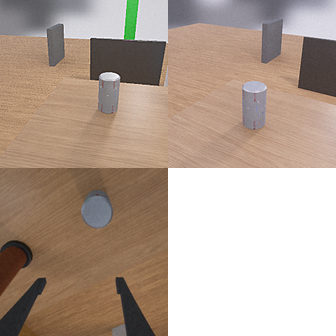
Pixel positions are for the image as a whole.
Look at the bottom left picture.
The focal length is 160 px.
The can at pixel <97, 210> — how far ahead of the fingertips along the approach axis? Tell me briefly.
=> The approach depth from the fingertips to the can at pixel <97, 210> is about 22.1cm.
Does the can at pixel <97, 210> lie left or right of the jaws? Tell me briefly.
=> The can at pixel <97, 210> lies to the gripper's right.
